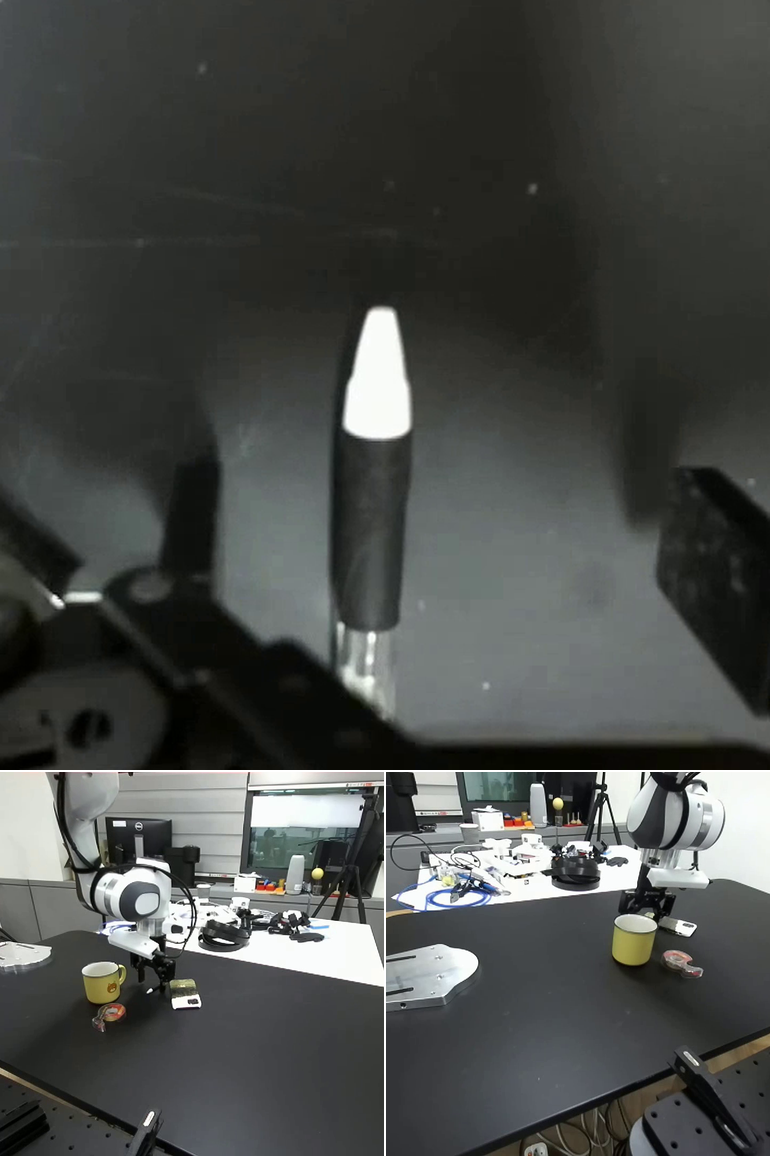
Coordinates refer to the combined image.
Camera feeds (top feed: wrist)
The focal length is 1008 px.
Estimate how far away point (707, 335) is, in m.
0.16
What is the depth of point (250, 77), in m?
0.14
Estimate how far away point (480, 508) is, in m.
0.17
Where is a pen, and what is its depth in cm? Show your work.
Position in the image: (372, 514)
Endpoints: (331, 509), (406, 512)
Span in pixels = √((406 − 331)² + (512 − 509)²) = 75 px
True span ≈ 1.2 cm
Depth = focal length × true span / span in pixels = 1008 × 1.2 / 75 = 16.1 cm
